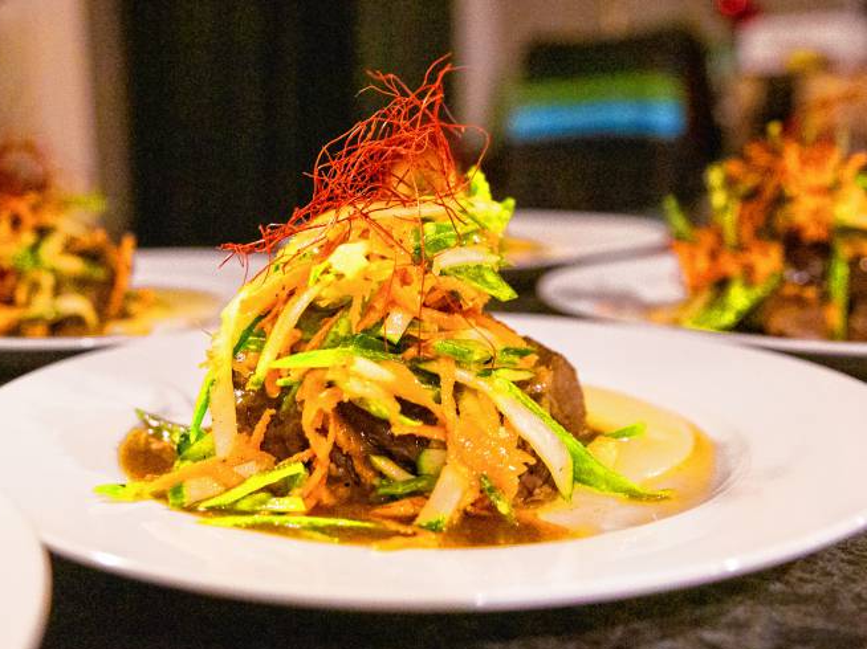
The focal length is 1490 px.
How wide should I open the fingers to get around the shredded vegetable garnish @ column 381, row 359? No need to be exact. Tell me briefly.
I'd say 12 centimetres.
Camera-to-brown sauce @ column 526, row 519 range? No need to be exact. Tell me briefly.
It's 37 centimetres away.
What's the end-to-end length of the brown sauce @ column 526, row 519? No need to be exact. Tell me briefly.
Somewhere around 15 centimetres.
